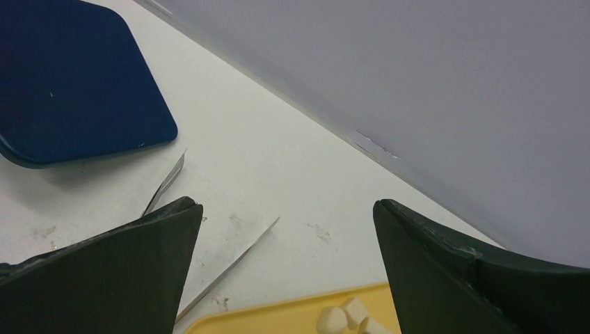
> Which one's further back, the spot at <370, 101> or the spot at <536, 86>? Reply in plain English.
I'd go with the spot at <370, 101>.
> How far is the spot at <124, 256> from me, looking through this camera (centimeters)? Reply in plain English.
The spot at <124, 256> sits about 8.3 centimeters away.
> What's the camera depth reading for the spot at <476, 71> (centimeters)? Reply in plain English.
The depth is 44.2 centimeters.
> How far away from the viewer does the spot at <157, 80> sit (centimeters)? Reply in plain English.
Approximately 44.1 centimeters.
> Between the spot at <536, 86> and the spot at <476, 71>, what's the distance (centimeters)? Reply in plain English.
8.3 centimeters
> Could you tell me how far apart the spot at <124, 256> and the spot at <370, 101> really are (centimeters)? Reply in plain English.
Approximately 51.0 centimeters.
> So how far away from us is the spot at <126, 119> in this picture (centimeters)? Reply in plain English.
Close to 33.7 centimeters.
> How far apart, point to point, are the spot at <126, 119> and the spot at <294, 40> (centimeters)? Reply in plain English.
Estimated: 30.7 centimeters.
